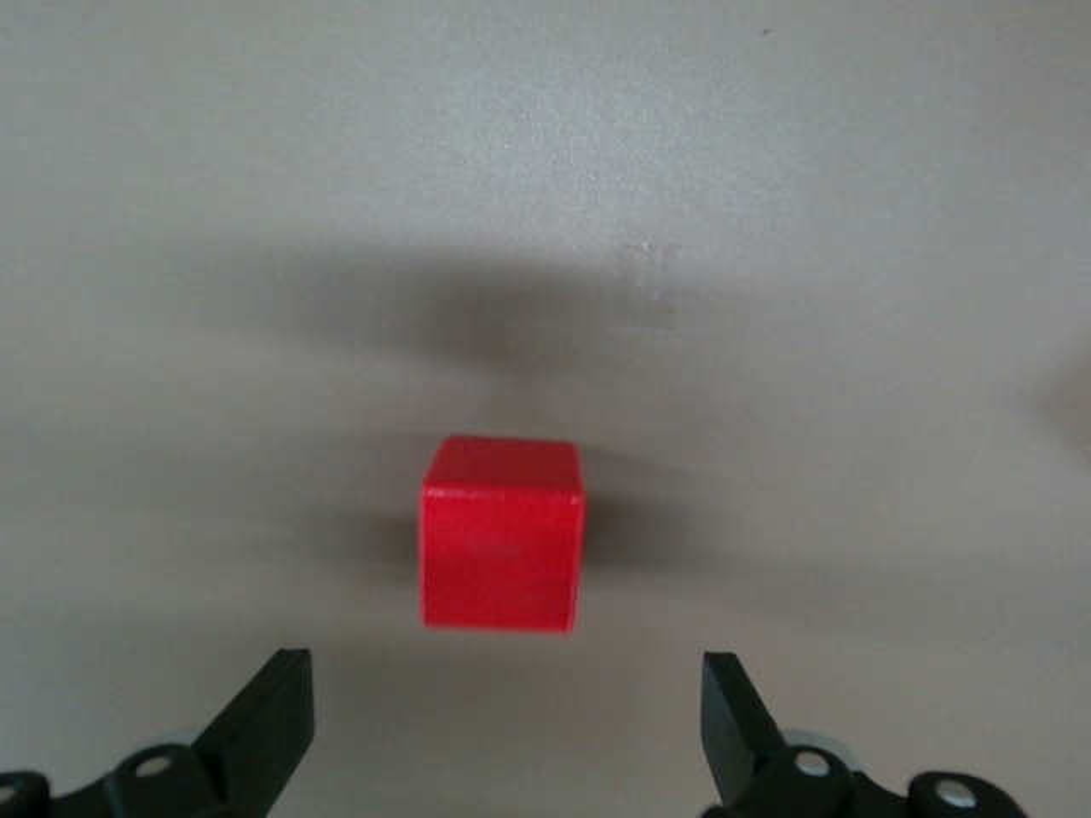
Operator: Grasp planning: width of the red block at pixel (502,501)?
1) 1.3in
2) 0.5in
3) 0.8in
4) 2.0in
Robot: 4
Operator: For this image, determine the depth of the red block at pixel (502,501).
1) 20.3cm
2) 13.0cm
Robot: 1
